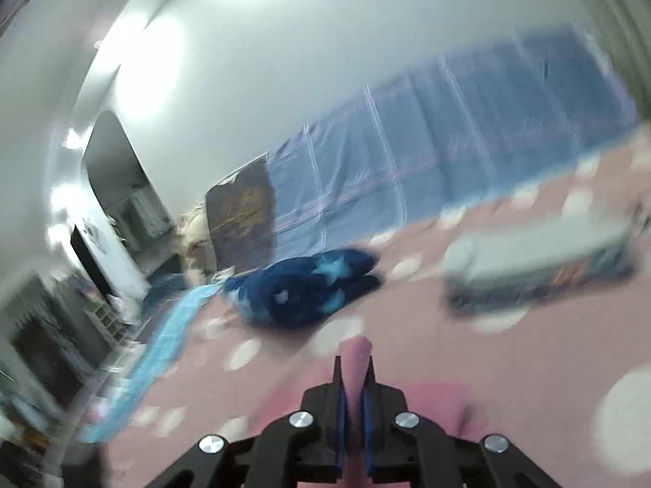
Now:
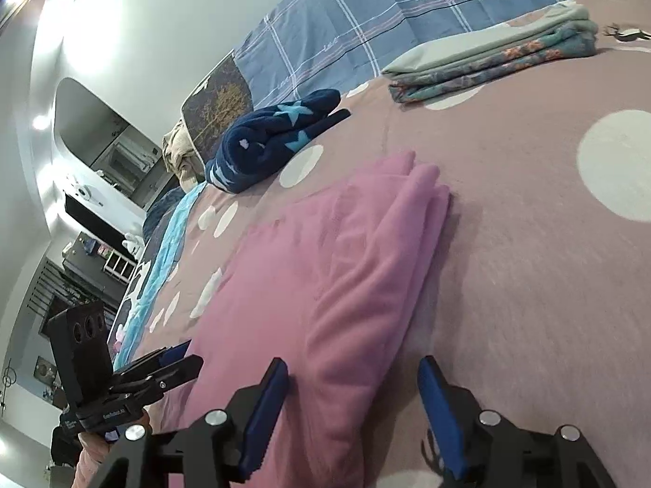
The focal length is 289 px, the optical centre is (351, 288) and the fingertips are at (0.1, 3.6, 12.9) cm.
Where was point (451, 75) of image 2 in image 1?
[501, 295]
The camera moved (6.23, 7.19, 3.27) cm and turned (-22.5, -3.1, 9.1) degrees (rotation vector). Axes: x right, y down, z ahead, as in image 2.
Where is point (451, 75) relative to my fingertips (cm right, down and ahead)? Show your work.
Same point in image 1: (501, 295)
Lens distortion: too large to triangulate
Depth ≈ 19.0 cm
Right of the camera ≈ 8.6 cm
Down from the camera ≈ -18.5 cm
From the fingertips = (right, down, depth) − fingertips = (8.6, -18.5, 19.0) − (0.1, 3.6, 12.9) = (8.5, -22.1, 6.1) cm
Would the fingertips close on that exact spot? no
